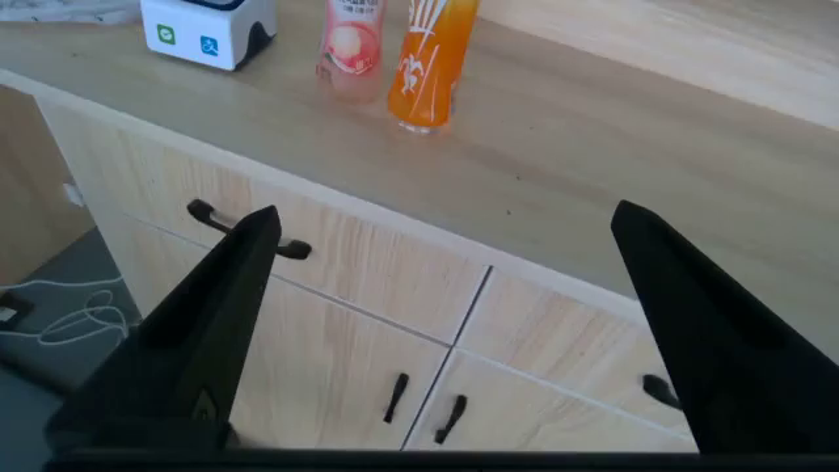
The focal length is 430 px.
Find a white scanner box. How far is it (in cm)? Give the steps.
Location: (214, 33)
Endpoints: (146, 35), (274, 35)
Size in pixels = 274 - 146 = 128 px
Physical size: about 13.4 cm
Distance from the camera = focal length * physical size / size in pixels = 430 * 13.4 / 128 = 45.0 cm
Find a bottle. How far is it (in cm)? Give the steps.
Location: (424, 80)
Endpoints: (400, 54), (460, 69)
Size in pixels = sqrt((460 - 400)^2 + (69 - 54)^2) = 62 px
Physical size: about 5.4 cm
Distance from the camera = focal length * physical size / size in pixels = 430 * 5.4 / 62 = 37.5 cm
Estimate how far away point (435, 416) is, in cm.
61.1
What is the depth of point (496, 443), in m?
0.619
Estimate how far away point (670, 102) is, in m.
0.567
